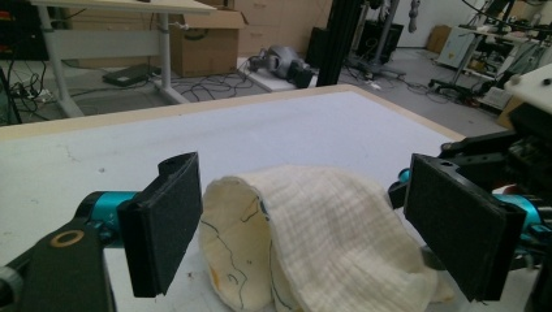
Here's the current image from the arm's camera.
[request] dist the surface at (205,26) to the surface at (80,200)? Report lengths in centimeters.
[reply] 219.8 cm
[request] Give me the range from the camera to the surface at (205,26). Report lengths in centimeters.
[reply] 215.3 cm
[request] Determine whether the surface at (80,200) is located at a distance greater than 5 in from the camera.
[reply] yes
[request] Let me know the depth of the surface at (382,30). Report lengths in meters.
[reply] 3.550 m
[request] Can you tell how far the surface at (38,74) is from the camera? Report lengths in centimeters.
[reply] 186.8 cm
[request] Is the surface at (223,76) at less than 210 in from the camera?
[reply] yes
